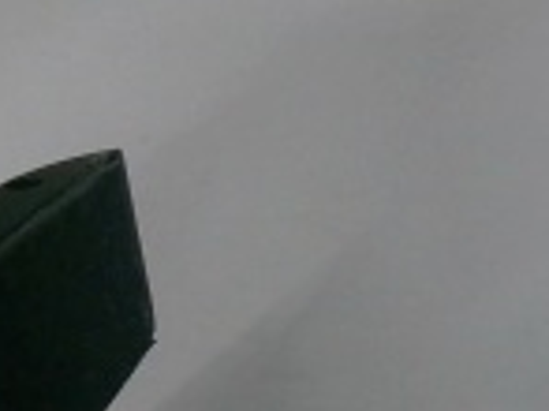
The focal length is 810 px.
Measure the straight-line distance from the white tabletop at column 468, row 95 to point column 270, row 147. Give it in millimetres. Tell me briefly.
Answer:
Straight line: 33 mm.
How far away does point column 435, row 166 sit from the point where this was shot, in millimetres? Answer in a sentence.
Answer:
I'd say 127 mm.
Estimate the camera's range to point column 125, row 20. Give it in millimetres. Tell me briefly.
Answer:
155 mm or so.
